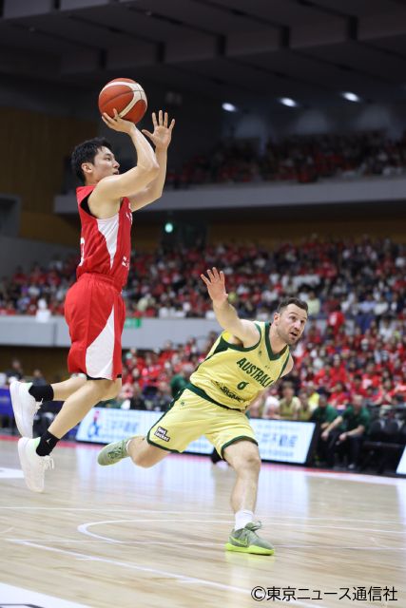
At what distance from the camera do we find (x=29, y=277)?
38.5 m

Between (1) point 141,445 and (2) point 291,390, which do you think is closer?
(1) point 141,445

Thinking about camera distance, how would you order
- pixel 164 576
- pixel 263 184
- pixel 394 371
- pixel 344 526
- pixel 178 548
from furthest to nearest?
pixel 263 184
pixel 394 371
pixel 344 526
pixel 178 548
pixel 164 576

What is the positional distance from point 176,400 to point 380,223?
29.7 m

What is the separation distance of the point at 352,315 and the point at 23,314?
13.2 m

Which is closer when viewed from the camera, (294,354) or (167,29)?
(294,354)

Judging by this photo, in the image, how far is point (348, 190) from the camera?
33500 mm

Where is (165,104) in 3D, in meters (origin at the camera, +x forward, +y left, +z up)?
(40.94, 1.52, 8.17)

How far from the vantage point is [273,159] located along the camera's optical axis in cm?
3816

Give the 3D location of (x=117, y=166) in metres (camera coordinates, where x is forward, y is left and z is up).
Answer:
(7.39, 0.63, 1.02)

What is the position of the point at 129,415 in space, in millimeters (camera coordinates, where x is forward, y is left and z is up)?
(20188, 1481, -2260)

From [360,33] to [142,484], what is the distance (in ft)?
69.6

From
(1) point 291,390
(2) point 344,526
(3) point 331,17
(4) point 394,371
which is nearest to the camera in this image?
(2) point 344,526

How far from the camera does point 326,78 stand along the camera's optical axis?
1430 inches

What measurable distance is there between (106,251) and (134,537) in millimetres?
2168

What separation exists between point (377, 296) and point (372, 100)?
41.8 ft

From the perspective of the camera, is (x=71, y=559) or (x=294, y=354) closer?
(x=71, y=559)

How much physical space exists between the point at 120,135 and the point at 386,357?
20.3 m

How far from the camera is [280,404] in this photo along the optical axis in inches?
748

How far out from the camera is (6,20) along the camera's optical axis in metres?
32.8

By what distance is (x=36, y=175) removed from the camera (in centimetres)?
4056

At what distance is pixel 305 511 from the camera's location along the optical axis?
10.4 m

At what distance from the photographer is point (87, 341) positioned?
7102mm
